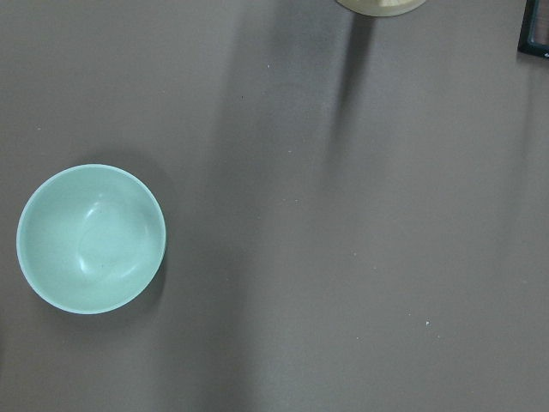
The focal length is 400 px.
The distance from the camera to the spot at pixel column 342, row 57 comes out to 0.430 meters.
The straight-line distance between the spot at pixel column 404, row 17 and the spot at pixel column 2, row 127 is 0.451 meters.
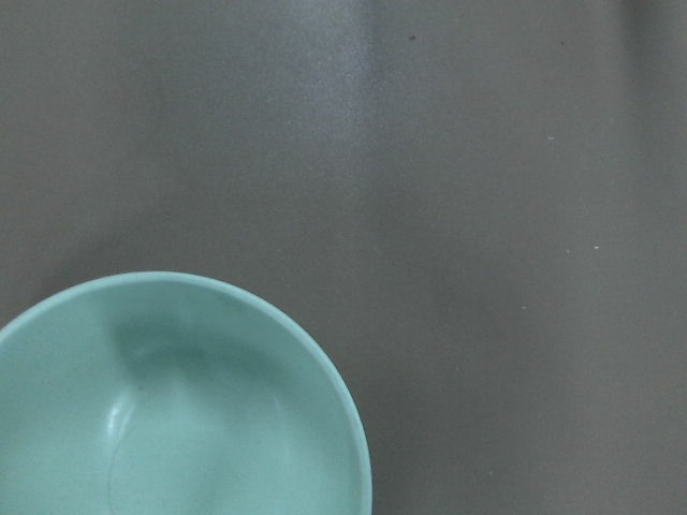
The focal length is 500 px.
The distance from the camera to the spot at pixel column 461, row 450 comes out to 0.209 meters.
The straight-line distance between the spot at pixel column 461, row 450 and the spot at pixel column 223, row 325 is 0.112 meters.
